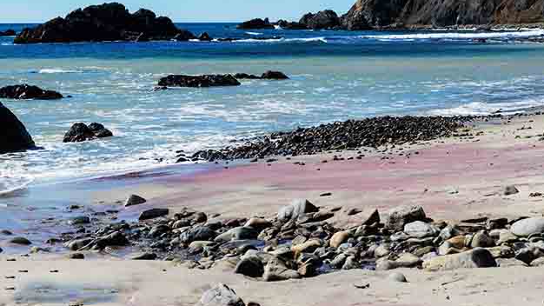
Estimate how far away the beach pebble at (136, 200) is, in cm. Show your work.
Edges: (124, 203), (146, 199)
Actual span: about 33.5 cm
Span in the image = sqrt((146 - 124)^2 + (203 - 199)^2) = 22 px
Focal length: about 730 px
Depth = focal length * actual span / span in the image = 730 * 33.5 / 22 = 1111.6 cm
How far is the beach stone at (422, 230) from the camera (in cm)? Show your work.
Edges: (402, 230), (437, 230)
Actual span: about 37.4 cm
Span in the image = 437 - 402 = 35 px
Depth = focal length * actual span / span in the image = 730 * 37.4 / 35 = 780.1 cm
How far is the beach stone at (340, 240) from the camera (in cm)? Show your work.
Edges: (329, 245), (349, 230)
Actual span: about 26.9 cm
Span in the image = sqrt((349 - 329)^2 + (245 - 230)^2) = 25 px
Depth = focal length * actual span / span in the image = 730 * 26.9 / 25 = 785.5 cm
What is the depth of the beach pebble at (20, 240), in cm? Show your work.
Edges: (9, 240), (31, 242)
Actual span: about 25.9 cm
Span in the image = sqrt((31 - 9)^2 + (242 - 240)^2) = 22 px
Depth = focal length * actual span / span in the image = 730 * 25.9 / 22 = 859.4 cm
